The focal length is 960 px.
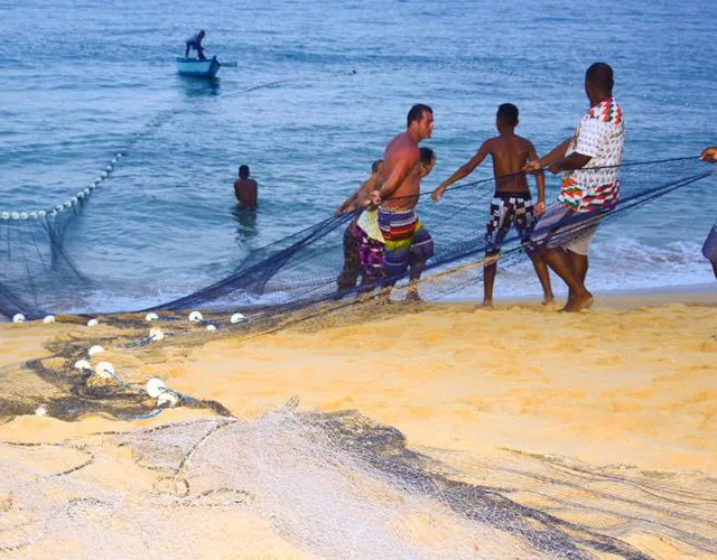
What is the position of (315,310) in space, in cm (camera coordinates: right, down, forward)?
(-28, 20, 630)

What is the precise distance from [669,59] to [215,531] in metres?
30.9

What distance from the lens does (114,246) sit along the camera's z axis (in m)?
12.0

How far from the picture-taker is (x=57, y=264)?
8234 millimetres

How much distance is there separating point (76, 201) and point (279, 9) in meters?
30.4

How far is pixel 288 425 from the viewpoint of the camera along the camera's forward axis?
12.8 ft

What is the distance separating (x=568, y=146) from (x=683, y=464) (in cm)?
307

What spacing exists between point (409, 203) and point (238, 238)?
678cm

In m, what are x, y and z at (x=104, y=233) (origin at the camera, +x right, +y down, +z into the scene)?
(-3.33, -0.61, 12.54)

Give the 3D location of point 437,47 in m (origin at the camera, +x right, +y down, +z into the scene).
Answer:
(2.68, -7.90, 32.47)

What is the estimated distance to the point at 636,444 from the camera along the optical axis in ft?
13.7

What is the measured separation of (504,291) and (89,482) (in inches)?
268

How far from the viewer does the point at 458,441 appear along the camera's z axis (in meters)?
4.07

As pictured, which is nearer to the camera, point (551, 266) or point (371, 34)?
point (551, 266)

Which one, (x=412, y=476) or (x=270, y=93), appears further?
(x=270, y=93)

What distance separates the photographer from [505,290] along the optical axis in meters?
9.77

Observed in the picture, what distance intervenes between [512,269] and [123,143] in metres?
10.2

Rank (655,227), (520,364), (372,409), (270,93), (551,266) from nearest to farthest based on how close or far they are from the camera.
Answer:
1. (372,409)
2. (520,364)
3. (551,266)
4. (655,227)
5. (270,93)

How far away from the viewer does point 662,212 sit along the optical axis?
510 inches

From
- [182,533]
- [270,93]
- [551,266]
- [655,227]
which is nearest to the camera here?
[182,533]

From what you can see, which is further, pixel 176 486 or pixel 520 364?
pixel 520 364

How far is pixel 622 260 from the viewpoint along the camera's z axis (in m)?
11.1

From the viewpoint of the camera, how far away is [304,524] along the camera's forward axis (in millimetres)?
3129
